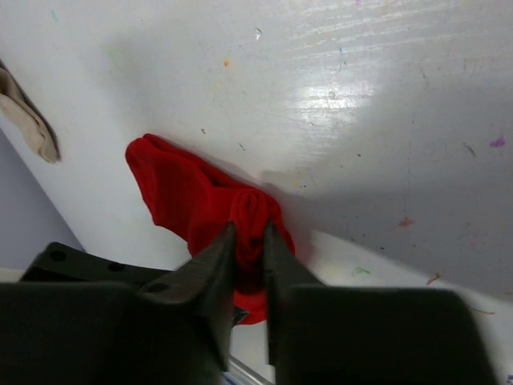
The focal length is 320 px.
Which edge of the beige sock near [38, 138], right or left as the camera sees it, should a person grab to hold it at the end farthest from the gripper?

left

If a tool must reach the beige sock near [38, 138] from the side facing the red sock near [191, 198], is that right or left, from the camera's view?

right

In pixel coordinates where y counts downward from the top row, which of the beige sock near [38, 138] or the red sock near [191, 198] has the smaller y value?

the beige sock

